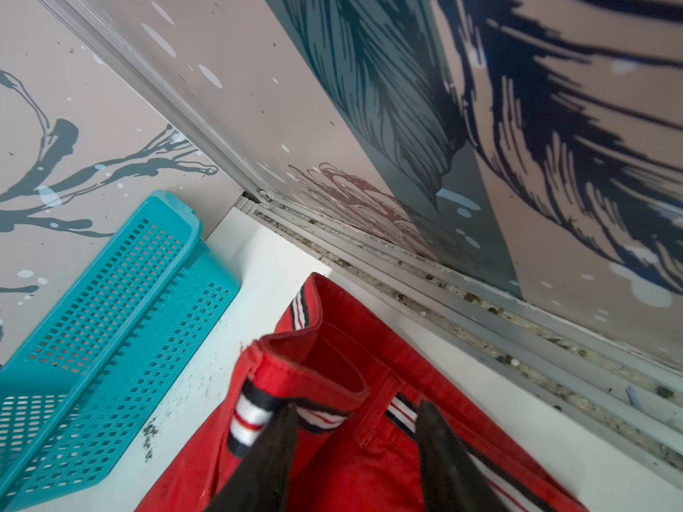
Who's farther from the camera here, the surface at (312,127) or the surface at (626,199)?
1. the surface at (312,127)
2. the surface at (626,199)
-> 1. the surface at (312,127)
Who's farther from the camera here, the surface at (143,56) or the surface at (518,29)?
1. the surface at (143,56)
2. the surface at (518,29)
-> 1. the surface at (143,56)
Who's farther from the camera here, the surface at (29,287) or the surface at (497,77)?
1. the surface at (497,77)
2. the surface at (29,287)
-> 2. the surface at (29,287)
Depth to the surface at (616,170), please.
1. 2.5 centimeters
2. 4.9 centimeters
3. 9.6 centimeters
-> 3. 9.6 centimeters
